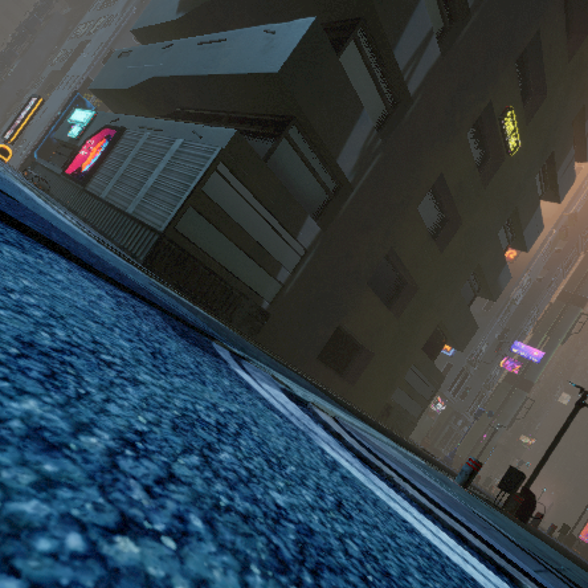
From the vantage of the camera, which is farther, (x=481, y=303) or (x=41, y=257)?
(x=481, y=303)

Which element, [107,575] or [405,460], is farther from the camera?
[405,460]

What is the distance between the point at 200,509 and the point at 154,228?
880 centimetres

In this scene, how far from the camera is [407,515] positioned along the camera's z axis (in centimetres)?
203

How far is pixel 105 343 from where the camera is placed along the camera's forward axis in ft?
4.48

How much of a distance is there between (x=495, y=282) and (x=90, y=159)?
18300 mm

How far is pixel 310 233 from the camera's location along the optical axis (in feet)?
38.0

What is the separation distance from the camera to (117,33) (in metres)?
30.0

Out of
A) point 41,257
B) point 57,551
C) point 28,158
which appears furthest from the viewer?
point 28,158

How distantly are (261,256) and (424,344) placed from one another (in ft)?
38.4

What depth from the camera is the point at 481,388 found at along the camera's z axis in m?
36.6

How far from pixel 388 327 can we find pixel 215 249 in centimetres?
860

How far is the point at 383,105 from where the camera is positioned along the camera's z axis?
12419 mm

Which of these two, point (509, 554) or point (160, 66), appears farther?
point (160, 66)

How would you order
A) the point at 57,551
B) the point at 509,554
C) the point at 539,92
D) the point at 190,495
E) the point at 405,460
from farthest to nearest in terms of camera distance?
the point at 539,92 → the point at 405,460 → the point at 509,554 → the point at 190,495 → the point at 57,551

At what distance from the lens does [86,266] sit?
295 centimetres

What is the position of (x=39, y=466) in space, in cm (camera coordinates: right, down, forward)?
(-36, 24, 55)

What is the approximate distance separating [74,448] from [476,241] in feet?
63.3

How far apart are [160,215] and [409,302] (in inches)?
416

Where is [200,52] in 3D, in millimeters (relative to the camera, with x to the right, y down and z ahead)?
(-2692, -6839, 12042)

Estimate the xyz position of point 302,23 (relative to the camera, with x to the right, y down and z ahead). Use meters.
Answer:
(0.15, -5.93, 9.54)

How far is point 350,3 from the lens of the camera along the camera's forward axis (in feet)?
34.8

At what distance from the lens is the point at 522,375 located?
39776mm
